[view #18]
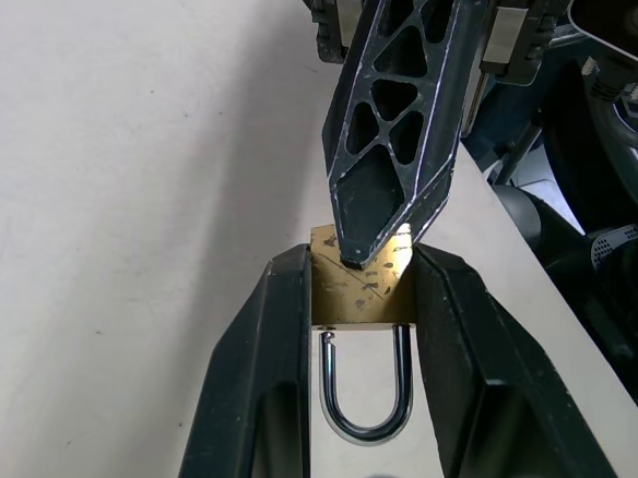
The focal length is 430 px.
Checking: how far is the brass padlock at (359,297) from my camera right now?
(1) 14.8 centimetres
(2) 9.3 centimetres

2

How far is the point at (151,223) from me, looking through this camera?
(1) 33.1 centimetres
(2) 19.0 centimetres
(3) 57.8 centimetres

2

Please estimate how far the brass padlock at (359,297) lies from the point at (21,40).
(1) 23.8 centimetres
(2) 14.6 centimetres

1

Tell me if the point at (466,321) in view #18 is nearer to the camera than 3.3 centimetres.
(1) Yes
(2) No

2

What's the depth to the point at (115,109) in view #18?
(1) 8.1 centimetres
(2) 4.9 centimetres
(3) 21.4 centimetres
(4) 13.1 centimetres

3

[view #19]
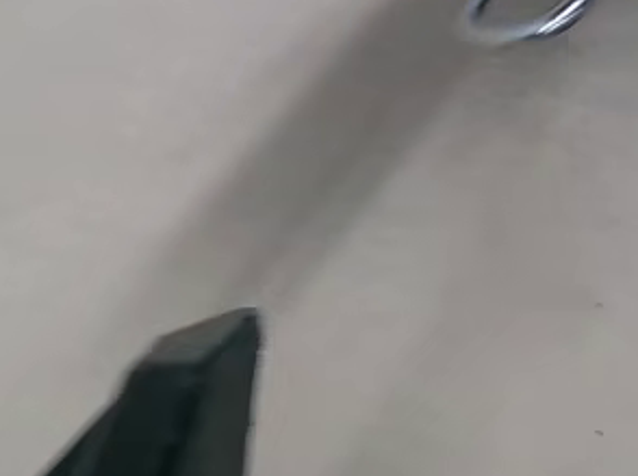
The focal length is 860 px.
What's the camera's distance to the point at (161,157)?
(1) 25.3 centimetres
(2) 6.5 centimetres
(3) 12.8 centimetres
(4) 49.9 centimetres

1

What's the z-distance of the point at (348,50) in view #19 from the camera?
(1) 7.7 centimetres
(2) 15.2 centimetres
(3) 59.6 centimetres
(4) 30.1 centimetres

4

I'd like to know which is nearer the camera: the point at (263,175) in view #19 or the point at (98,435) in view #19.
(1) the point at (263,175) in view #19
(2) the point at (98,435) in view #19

2

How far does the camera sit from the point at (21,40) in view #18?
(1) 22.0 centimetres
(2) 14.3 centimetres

1

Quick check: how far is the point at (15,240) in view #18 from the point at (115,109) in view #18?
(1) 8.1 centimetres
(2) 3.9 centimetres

1

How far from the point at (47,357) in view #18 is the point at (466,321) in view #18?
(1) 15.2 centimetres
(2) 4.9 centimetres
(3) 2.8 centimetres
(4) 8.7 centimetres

1

